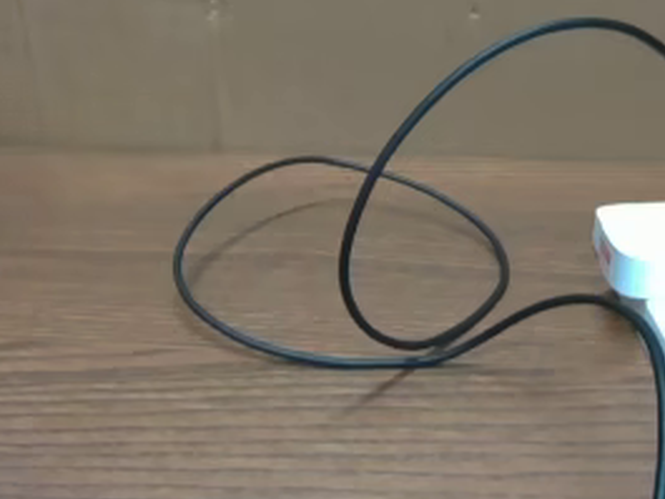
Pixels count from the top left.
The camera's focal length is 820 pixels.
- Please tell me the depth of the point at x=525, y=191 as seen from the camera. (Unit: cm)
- 56.9 centimeters.
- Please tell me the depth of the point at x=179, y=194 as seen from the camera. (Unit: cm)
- 58.7 centimeters.
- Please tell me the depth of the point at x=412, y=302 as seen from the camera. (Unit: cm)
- 45.7 centimeters.
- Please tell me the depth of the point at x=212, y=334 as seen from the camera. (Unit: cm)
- 43.9 centimeters.
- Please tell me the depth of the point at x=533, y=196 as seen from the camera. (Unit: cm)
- 56.1 centimeters.
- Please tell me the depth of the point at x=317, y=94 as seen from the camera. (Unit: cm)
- 61.7 centimeters.
